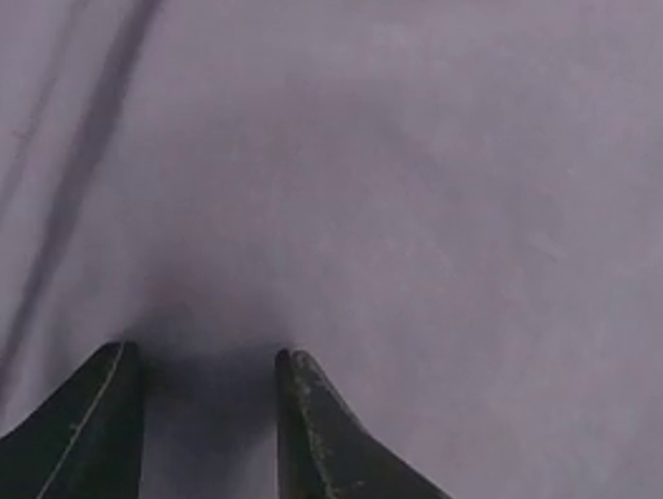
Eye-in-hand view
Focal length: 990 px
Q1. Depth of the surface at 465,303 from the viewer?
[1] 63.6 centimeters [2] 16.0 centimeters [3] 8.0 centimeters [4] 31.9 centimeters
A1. 2

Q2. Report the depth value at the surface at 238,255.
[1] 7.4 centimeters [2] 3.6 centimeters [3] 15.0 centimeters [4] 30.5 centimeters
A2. 3

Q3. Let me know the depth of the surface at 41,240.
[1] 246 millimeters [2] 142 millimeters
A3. 2

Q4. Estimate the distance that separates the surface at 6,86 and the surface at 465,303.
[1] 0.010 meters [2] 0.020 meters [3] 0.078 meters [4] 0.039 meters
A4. 3

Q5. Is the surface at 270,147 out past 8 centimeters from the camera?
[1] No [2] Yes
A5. 2

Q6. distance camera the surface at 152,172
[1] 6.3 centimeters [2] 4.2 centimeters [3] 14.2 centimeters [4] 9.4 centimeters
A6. 3

